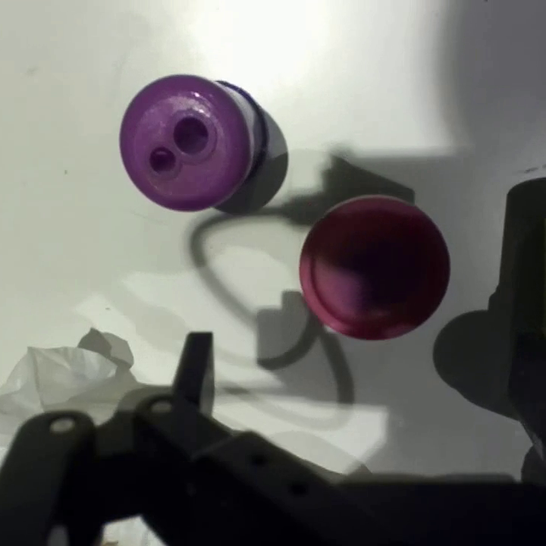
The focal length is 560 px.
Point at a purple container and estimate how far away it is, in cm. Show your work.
Location: (194, 126)
Edges: (177, 209), (206, 79)
Size in the image = sqrt((206 - 177)^2 + (209 - 79)^2) = 133 px
Actual size: about 4.4 cm
Distance from the camera = focal length * actual size / size in the image = 560 * 4.4 / 133 = 18.5 cm
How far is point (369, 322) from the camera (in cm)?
19.6
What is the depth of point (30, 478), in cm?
9.3
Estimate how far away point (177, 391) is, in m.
0.124
